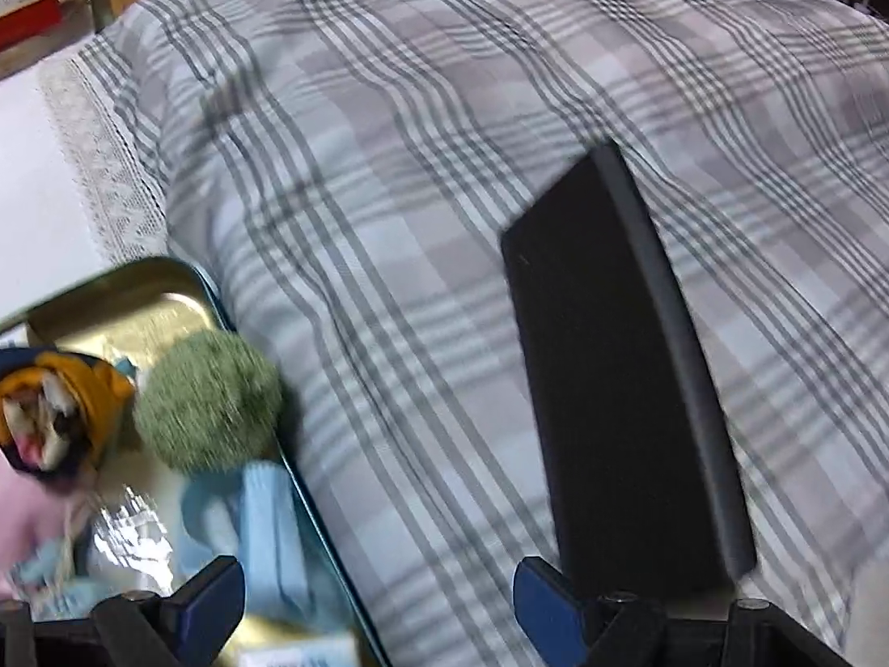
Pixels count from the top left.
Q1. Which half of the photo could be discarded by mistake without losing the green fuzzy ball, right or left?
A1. right

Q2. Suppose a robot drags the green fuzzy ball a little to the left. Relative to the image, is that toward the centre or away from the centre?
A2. away from the centre

